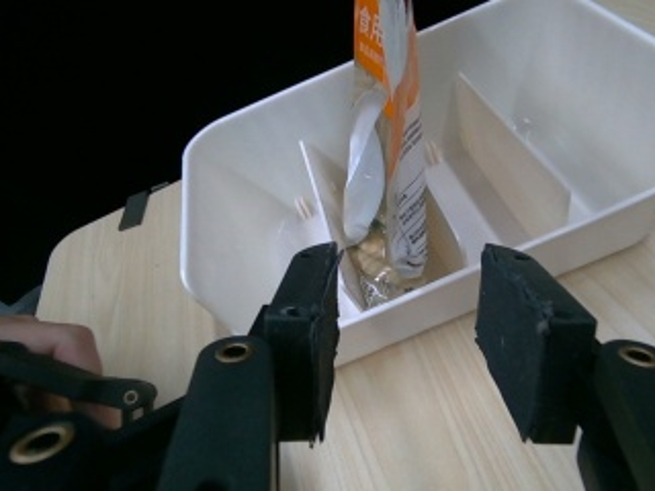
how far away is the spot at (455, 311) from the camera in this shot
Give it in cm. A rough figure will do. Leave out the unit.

22

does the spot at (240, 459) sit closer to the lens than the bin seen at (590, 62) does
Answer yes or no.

Yes

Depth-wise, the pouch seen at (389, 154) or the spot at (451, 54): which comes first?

pouch seen at (389, 154)

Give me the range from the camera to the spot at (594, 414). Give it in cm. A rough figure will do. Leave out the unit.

7

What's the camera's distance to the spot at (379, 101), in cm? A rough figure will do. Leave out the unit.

23

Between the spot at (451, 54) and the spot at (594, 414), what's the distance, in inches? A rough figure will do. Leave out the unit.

10

